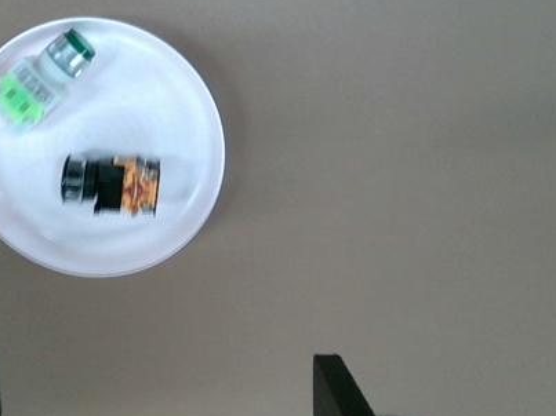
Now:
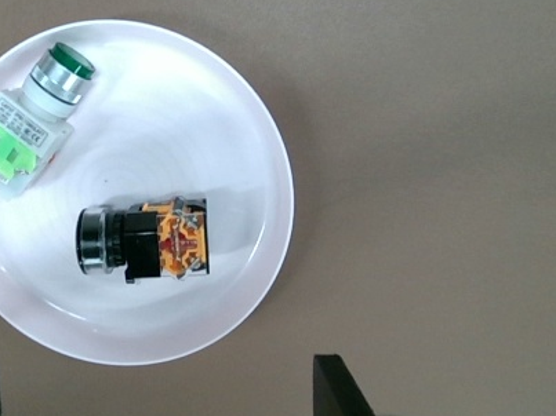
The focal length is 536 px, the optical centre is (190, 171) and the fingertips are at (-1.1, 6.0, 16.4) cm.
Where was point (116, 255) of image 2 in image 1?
[89, 193]
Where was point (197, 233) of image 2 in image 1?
[151, 185]
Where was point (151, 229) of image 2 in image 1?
[118, 178]
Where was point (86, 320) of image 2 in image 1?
[58, 239]
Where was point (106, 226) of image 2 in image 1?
[86, 171]
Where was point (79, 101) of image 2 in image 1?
[79, 75]
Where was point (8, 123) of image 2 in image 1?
[25, 83]
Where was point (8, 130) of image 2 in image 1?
[24, 88]
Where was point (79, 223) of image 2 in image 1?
[65, 166]
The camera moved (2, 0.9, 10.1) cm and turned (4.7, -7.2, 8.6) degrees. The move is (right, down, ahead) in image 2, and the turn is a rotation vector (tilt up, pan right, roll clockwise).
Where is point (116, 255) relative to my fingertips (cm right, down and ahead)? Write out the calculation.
Same point in image 1: (89, 193)
Lens distortion: small
Without the rotation = (89, 193) rotated by (-4.7, 7.2, -8.6) degrees = (164, 246)
Shift in x = 164 - 116 = 48 px
Pixels from centre = 164 - 190 = -26 px
Depth = (focal length * move right - pixels from centre * move ahead) / shift = (536 * 2 - (-26) * 10.1) / 48 = (1072 - (-262.6)) / 48 = 1334.6 / 48 = 27.8 cm
Right of the camera = (x - centre x) * depth / focal length = (116 - 190) * 27.8 / 536 = -3.8 cm
Down from the camera = (y - centre y) * depth / focal length = (255 - 171) * 27.8 / 536 = 4.4 cm
Offset = (right, down, depth) - fingertips = (-3.8, 4.4, 27.8) - (-1.1, 6.0, 16.4) = (-2.7, -1.6, 11.4) cm
Between the fingers? no
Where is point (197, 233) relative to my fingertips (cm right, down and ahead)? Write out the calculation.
Same point in image 1: (151, 185)
Lens distortion: small
Without the rotation = (151, 185) rotated by (-4.7, 7.2, -8.6) degrees = (224, 230)
Shift in x = 224 - 197 = 27 px
Pixels from centre = 224 - 190 = 34 px
Depth = (focal length * move right - pixels from centre * move ahead) / shift = (536 * 2 - 34 * 10.1) / 27 = (1072 - 343.4) / 27 = 728.6 / 27 = 27.0 cm
Right of the camera = (x - centre x) * depth / focal length = (197 - 190) * 27.0 / 536 = 0.4 cm
Down from the camera = (y - centre y) * depth / focal length = (233 - 171) * 27.0 / 536 = 3.1 cm
Offset = (right, down, depth) - fingertips = (0.4, 3.1, 27.0) - (-1.1, 6.0, 16.4) = (1.5, -2.9, 10.6) cm
Between the fingers? no
